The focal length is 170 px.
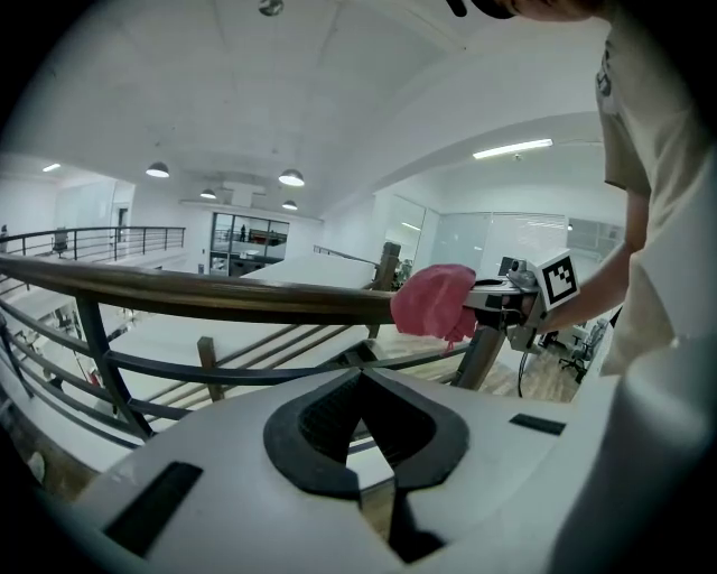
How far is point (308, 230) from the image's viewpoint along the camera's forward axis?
7.577 m

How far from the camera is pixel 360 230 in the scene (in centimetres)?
359.2

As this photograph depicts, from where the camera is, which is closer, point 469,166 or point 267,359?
point 267,359

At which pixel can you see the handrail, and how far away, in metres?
[203, 293], 0.247 metres

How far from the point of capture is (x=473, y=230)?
295.9cm

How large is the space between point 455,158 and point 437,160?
20.0cm

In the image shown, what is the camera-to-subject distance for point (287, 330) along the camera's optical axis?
1877 millimetres

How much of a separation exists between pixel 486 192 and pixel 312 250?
7.119 metres

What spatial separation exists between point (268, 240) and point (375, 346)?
745.1cm

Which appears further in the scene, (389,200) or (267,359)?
(389,200)

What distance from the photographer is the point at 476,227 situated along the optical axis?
289.5 centimetres

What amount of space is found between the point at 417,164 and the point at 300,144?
3616mm

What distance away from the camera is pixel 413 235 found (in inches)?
145.90

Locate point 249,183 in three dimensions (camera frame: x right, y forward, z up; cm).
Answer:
(-425.8, 518.1, 388.3)

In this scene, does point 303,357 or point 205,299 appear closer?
point 205,299

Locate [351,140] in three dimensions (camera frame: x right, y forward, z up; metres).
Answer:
(-0.238, 3.192, 3.318)

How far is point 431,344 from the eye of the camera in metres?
2.489

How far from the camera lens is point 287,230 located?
7404 mm
